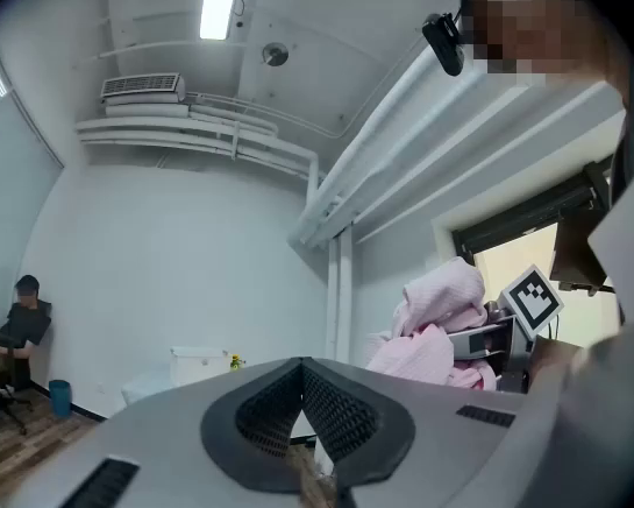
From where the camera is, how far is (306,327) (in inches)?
60.30

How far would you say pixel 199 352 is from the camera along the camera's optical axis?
0.905 m

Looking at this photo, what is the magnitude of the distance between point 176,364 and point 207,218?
1.263 m

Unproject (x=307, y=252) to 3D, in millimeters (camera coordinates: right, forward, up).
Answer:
(-95, 1802, 19)

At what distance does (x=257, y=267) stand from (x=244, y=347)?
71.3cm

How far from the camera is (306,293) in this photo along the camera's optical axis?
1.647 m

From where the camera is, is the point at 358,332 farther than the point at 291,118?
No

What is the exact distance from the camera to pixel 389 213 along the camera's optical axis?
1369 millimetres

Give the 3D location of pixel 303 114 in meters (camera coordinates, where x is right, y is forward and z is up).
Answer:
(-0.121, 1.662, 1.518)

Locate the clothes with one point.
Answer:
(439,323)

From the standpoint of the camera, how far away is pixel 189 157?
1573 mm

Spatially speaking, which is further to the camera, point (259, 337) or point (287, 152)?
point (287, 152)

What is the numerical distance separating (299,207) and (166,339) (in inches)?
71.11

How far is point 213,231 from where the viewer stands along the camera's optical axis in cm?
145.6

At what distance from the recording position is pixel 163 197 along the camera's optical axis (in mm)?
1332

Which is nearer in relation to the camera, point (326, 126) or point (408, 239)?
point (408, 239)

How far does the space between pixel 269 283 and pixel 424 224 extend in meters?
1.303

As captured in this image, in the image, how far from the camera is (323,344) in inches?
60.96
